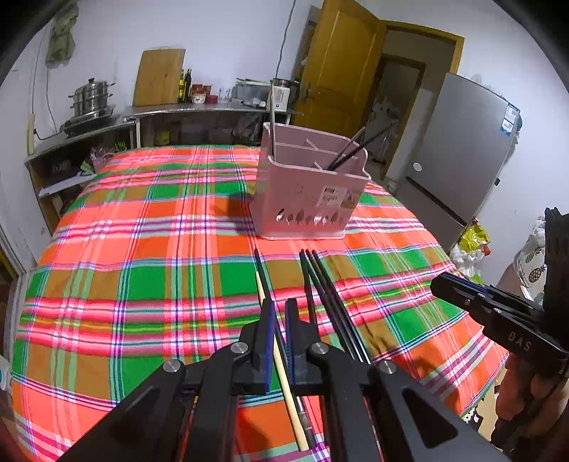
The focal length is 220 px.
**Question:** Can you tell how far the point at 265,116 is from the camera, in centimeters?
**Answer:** The depth is 152.1 cm.

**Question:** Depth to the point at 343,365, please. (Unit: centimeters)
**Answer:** Roughly 6.8 cm from the viewpoint.

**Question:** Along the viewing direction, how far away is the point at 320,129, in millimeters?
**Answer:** The point at 320,129 sits about 1687 mm away.

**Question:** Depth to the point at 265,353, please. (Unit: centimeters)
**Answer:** Maybe 7.7 cm.

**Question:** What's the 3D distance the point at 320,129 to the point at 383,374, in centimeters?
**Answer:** roughly 197.7 cm

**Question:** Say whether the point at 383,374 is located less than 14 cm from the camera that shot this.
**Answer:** Yes

